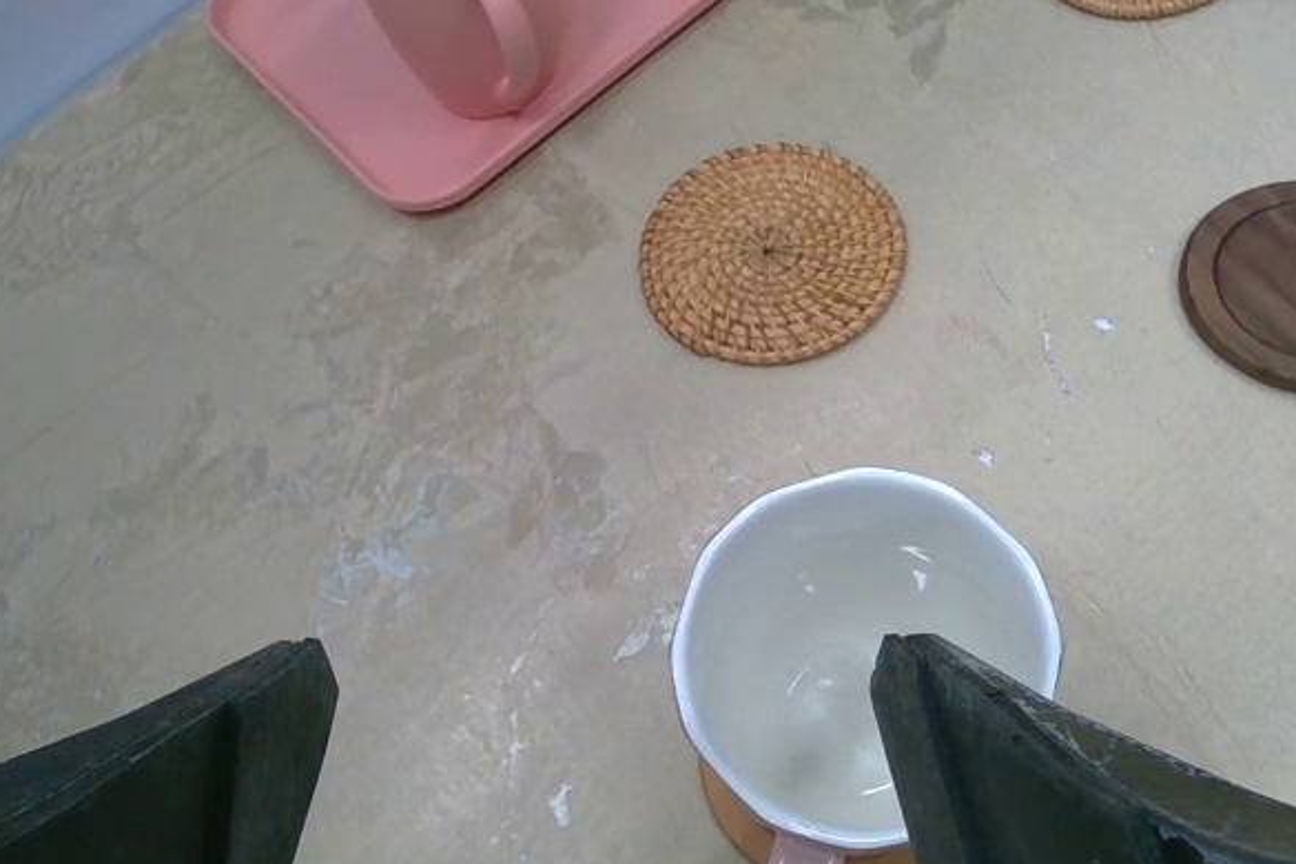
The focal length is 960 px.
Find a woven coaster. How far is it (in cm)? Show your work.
Location: (776, 227)
Endpoints: (641, 254), (902, 254)
Apparent size = 902 − 641 = 261 px
Actual size ≈ 10.6 cm
Distance = focal length × actual size / apparent size = 960 × 10.6 / 261 = 39.0 cm
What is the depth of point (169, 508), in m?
0.391
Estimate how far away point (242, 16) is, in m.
0.497
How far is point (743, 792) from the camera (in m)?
0.199
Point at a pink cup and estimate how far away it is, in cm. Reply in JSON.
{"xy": [468, 18], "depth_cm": 37.5}
